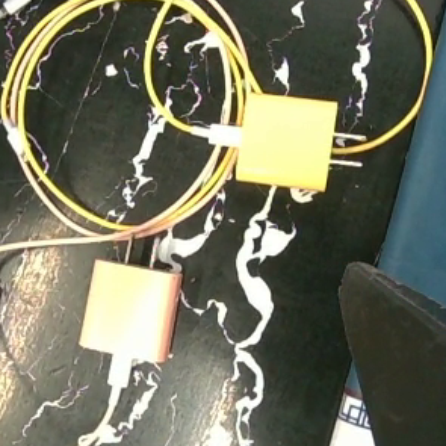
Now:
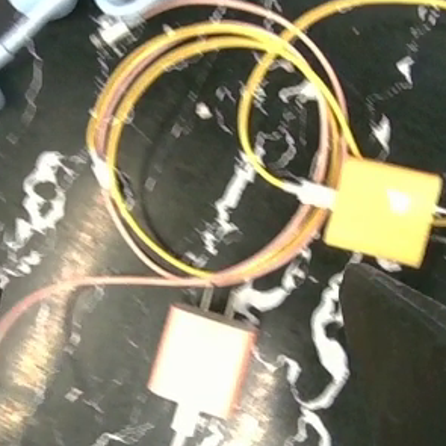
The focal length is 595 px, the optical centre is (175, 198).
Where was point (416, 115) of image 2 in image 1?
[313, 53]
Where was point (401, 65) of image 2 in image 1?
[293, 8]
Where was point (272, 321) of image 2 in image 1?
[196, 265]
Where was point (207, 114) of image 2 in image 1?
[113, 72]
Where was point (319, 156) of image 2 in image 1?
[225, 101]
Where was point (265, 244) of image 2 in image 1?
[182, 192]
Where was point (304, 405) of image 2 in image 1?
[235, 345]
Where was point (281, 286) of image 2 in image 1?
[202, 231]
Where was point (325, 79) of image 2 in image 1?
[224, 26]
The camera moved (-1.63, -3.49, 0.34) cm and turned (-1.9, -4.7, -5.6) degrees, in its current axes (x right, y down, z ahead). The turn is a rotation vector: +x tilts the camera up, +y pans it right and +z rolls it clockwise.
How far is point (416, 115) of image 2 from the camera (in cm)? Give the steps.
Match in image 1: (313, 53)
Lens distortion: small
Without the rotation = (313, 53) rotated by (1.9, 4.7, 5.6) degrees = (382, 45)
Shift in y = 45 − 115 = -70 px
Pixels from centre = 45 − 198 = -153 px
Depth = (focal length × move down − pixels from centre × move ahead) ÷ shift = (595 × (-3.49) − (-153) × 0.34) ÷ (-70) = (-2076.55 − (-52.02)) ÷ (-70) = -2024.53 ÷ (-70) = 28.9 cm
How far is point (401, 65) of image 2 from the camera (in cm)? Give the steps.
Match in image 1: (293, 8)
Lens distortion: small
Without the rotation = (293, 8) rotated by (1.9, 4.7, 5.6) degrees = (366, -3)
Shift in y = -3 − 65 = -68 px
Pixels from centre = -3 − 198 = -201 px
Depth = (focal length × move down − pixels from centre × move ahead) ÷ shift = (595 × (-3.49) − (-201) × 0.34) ÷ (-68) = (-2076.55 − (-68.34)) ÷ (-68) = -2008.21 ÷ (-68) = 29.5 cm
